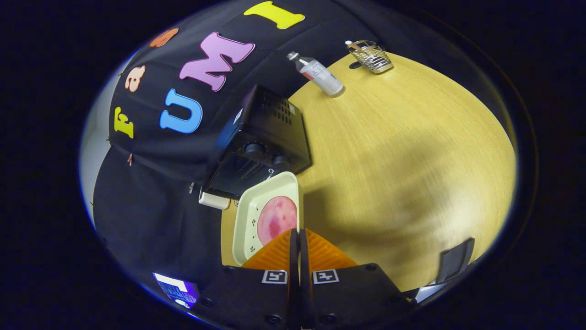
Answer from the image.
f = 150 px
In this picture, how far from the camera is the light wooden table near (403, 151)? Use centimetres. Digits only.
20.3
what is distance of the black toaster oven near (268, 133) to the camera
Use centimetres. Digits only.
26.6
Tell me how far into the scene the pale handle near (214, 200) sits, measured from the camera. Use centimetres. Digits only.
63.2
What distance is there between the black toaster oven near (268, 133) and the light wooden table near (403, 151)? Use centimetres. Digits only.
24.2
